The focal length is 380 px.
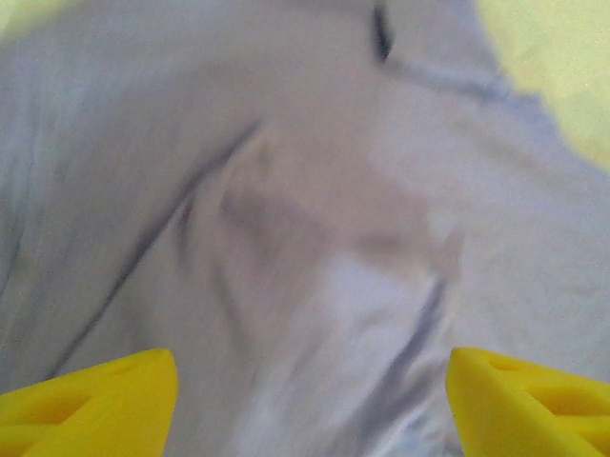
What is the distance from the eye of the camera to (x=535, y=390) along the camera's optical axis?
0.231 feet

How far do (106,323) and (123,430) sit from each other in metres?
0.081

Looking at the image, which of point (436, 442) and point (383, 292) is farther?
point (436, 442)

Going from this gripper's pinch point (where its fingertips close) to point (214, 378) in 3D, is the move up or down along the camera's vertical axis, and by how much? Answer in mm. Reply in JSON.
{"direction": "down", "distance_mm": 30}

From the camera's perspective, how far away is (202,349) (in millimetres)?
159

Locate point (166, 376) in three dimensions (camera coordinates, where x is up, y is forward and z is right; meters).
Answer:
(-0.036, 0.089, -0.033)

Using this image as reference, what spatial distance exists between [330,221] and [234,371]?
0.086 m

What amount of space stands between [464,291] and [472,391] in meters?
0.187

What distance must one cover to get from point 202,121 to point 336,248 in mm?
91

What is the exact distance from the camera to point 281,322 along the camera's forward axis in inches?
7.06

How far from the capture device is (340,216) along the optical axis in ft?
0.655

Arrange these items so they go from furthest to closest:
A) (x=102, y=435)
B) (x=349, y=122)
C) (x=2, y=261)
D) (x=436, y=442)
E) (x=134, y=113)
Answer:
1. (x=436, y=442)
2. (x=349, y=122)
3. (x=134, y=113)
4. (x=2, y=261)
5. (x=102, y=435)

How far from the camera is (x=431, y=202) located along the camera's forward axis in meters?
0.238

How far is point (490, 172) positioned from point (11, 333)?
0.288 meters

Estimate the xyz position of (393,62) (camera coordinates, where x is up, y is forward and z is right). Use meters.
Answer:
(0.099, 0.222, 0.052)

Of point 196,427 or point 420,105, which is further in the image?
point 420,105

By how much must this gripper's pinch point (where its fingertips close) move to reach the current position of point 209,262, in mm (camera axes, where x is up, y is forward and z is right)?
(20, 68, -43)

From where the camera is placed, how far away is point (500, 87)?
0.283 meters

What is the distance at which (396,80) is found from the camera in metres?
0.224

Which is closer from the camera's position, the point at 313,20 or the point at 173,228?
the point at 173,228

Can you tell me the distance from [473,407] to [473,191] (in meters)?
0.208

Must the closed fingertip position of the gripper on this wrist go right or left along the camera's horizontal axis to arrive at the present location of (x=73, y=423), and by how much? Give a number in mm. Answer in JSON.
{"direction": "left", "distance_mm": 39}

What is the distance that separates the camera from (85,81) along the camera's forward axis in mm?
137

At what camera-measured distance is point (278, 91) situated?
181mm

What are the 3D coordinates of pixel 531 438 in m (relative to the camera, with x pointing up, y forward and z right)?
(-0.034, 0.061, 0.037)

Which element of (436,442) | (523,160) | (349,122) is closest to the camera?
(349,122)

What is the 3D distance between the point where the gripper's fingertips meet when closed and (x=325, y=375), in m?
0.107
